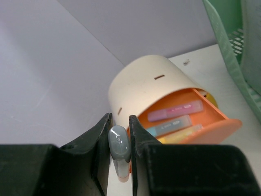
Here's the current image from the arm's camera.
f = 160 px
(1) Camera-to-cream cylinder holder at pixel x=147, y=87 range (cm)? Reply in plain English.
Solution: The cream cylinder holder at pixel x=147, y=87 sits 32.8 cm from the camera.
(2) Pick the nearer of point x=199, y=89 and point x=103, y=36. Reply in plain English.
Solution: Of point x=199, y=89 and point x=103, y=36, the one in front from the camera's view is point x=199, y=89.
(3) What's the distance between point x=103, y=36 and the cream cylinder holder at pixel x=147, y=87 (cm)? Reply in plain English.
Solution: As the crow flies, point x=103, y=36 to the cream cylinder holder at pixel x=147, y=87 is 43.2 cm.
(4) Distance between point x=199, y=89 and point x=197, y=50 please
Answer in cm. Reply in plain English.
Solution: The Euclidean distance from point x=199, y=89 to point x=197, y=50 measures 37.1 cm.
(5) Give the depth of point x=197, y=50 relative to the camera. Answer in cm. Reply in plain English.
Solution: Looking through the camera, point x=197, y=50 is about 61.8 cm away.
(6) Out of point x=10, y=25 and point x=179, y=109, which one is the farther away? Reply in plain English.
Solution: As for point x=10, y=25 and point x=179, y=109, the farther away is point x=10, y=25.
